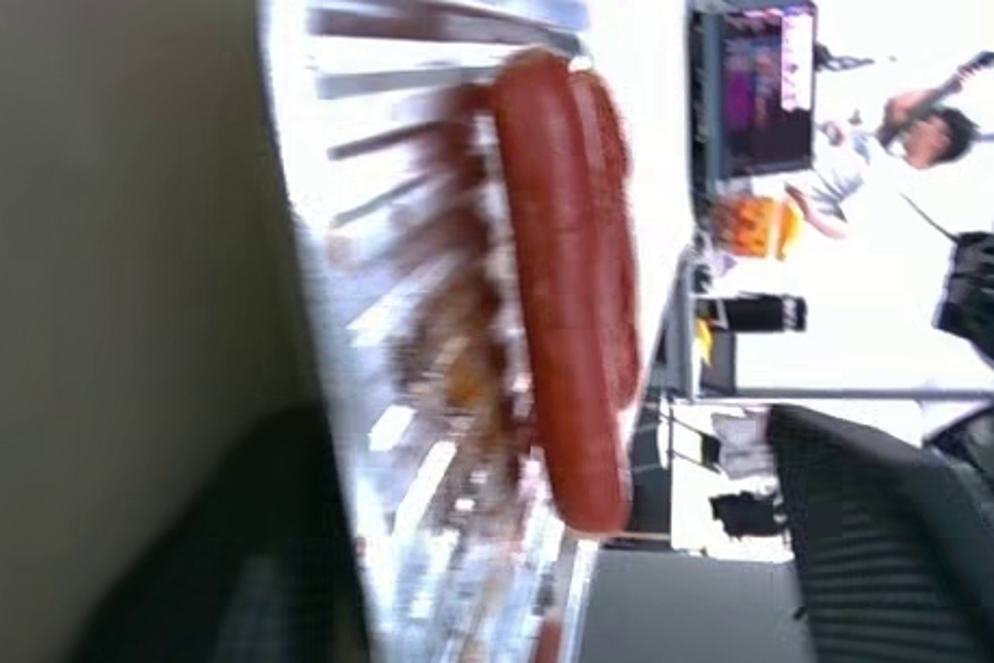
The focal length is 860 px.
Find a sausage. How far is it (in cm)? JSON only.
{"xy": [535, 115], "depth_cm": 11.4}
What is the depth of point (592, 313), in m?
0.124
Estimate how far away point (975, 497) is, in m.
0.072
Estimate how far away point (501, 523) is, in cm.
13.2
